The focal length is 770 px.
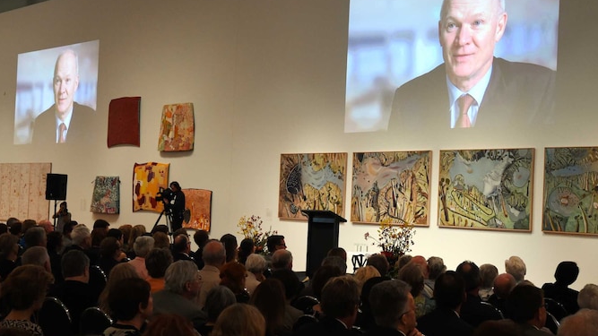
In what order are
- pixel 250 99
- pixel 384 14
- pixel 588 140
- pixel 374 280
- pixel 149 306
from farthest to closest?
pixel 250 99 > pixel 384 14 > pixel 588 140 > pixel 374 280 > pixel 149 306

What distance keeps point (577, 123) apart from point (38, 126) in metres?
15.2

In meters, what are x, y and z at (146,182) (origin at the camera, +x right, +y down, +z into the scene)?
(-3.42, 0.32, 17.23)

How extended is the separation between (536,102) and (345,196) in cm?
377

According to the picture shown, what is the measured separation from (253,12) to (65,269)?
1022 centimetres

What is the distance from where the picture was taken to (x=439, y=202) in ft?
38.8

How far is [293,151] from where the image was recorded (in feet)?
46.7

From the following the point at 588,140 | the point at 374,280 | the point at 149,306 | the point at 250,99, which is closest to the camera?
the point at 149,306

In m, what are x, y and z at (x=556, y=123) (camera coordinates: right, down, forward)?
(3.59, -0.62, 10.61)

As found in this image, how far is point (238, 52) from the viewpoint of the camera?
51.0 ft

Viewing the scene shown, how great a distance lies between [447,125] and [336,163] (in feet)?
7.56

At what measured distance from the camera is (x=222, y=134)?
15.7 meters

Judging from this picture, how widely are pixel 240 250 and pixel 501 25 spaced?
5.39m

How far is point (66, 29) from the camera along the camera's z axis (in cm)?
2016

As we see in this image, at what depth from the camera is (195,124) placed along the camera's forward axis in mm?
16373

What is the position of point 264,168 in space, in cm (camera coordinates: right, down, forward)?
(-68, 0, 1483)

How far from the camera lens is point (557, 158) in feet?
34.4

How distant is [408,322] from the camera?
4.26 meters

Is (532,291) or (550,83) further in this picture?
(550,83)

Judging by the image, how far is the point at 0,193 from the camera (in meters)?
21.8

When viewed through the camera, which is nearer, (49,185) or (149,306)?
(149,306)

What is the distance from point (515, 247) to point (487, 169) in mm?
1207

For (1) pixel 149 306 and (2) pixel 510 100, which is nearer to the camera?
(1) pixel 149 306
